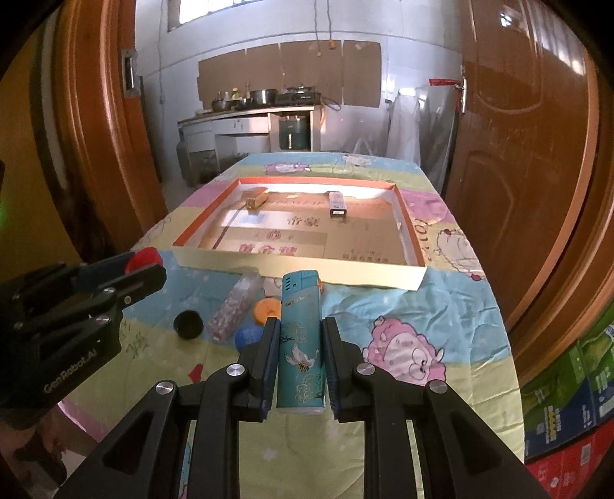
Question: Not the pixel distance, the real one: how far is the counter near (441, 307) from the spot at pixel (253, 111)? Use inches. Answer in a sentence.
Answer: The distance from the counter near (441, 307) to the spot at pixel (253, 111) is 71 in.

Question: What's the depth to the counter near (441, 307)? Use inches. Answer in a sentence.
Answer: In camera coordinates, the counter near (441, 307) has a depth of 9 in.

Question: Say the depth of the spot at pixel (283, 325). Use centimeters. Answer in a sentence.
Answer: The spot at pixel (283, 325) sits 12 cm from the camera.

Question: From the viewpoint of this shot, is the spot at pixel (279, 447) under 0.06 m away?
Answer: nope

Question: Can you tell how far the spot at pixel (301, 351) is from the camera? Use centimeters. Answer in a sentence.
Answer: Seen from the camera, the spot at pixel (301, 351) lies at a depth of 11 cm.

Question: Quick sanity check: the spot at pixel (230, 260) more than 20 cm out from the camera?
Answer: yep

